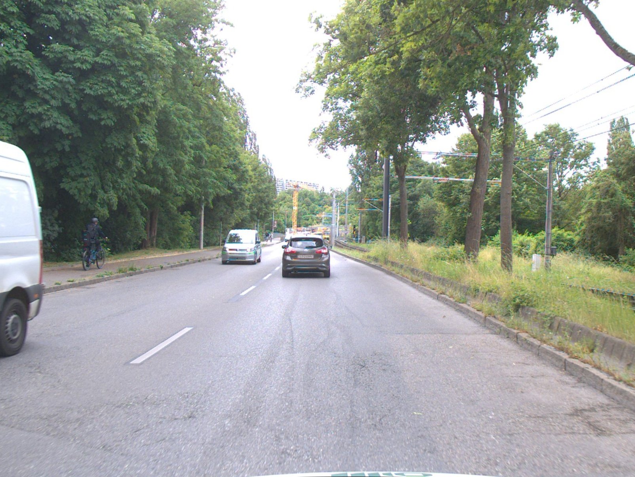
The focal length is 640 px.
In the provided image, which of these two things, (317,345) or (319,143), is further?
(319,143)

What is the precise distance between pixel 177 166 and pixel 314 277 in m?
15.8

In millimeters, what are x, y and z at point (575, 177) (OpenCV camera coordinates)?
(26039, -5811, 63557)

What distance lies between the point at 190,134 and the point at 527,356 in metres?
34.3

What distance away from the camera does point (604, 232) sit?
1616 inches

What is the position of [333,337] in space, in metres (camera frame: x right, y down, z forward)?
(0.24, 1.43, 9.76)

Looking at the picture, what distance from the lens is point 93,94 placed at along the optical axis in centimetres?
2261

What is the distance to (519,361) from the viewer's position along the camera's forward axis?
7.90 metres

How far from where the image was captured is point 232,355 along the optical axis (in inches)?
322

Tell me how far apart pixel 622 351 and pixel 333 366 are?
3280 mm

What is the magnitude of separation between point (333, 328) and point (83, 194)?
16450mm

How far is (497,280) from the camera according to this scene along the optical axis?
13.4 m

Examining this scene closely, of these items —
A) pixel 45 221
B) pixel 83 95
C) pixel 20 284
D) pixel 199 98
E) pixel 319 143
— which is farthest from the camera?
pixel 199 98

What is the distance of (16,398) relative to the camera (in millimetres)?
5981

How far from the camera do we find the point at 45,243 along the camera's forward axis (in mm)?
9055

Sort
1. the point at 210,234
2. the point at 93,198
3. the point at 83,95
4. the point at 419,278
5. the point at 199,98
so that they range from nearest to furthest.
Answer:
the point at 419,278, the point at 83,95, the point at 93,198, the point at 199,98, the point at 210,234

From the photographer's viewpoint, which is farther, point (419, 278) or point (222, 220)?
point (222, 220)

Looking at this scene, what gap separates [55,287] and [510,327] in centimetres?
678

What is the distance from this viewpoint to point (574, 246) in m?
47.0

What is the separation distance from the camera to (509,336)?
980 centimetres

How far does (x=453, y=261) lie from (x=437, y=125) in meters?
6.57

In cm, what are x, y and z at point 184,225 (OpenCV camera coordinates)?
(-1011, -97, 4929)

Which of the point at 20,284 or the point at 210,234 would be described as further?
the point at 210,234
